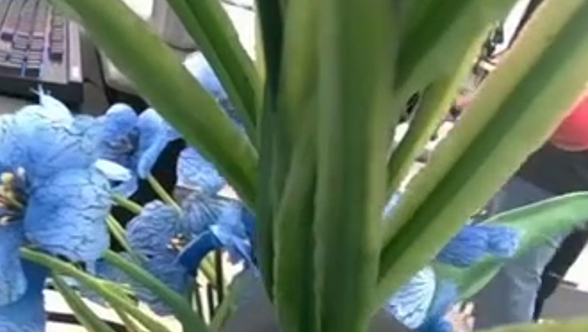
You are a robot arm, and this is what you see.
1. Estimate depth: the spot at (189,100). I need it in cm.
I'd say 8.5 cm.
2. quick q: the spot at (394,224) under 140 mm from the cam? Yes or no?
yes
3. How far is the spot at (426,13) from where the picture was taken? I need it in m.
It's roughly 0.071 m from the lens.
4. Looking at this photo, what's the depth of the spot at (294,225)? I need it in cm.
Estimated at 7.9 cm.
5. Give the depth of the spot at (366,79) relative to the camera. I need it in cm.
6.8 cm.
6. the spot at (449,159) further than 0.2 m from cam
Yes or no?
no
